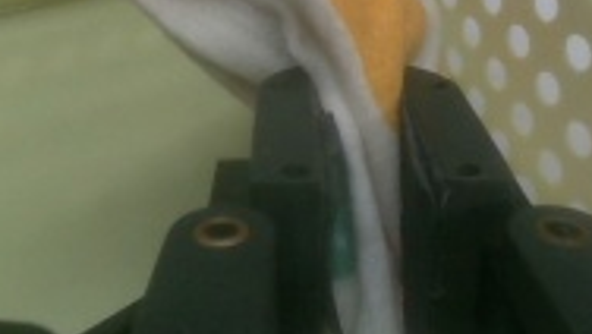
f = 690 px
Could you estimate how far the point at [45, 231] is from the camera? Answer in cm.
19.8 centimeters.
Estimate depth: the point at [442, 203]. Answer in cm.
7.8 centimeters.
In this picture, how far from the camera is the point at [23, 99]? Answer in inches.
8.4 inches.
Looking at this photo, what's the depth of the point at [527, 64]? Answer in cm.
17.8 centimeters.
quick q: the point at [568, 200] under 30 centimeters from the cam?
Yes.
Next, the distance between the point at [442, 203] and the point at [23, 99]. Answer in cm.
17.1 centimeters.
